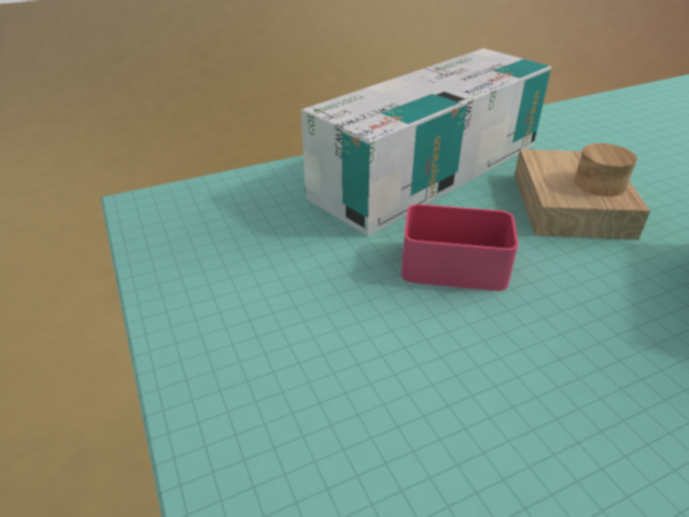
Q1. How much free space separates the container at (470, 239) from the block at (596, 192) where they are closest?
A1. 0.035 metres

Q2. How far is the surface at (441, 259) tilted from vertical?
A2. 0°

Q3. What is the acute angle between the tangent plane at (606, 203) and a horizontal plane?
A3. 1°

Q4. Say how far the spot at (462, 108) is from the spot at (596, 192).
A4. 0.110 metres

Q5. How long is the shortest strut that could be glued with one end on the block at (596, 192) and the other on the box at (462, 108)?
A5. 0.019 metres

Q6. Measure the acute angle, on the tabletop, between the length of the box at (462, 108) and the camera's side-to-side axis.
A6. 42°

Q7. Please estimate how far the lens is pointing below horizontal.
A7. 38°

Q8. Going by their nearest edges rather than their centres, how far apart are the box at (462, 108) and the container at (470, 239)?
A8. 0.025 metres

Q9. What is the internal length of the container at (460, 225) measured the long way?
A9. 0.064 metres

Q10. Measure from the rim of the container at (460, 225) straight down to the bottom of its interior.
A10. 0.030 metres

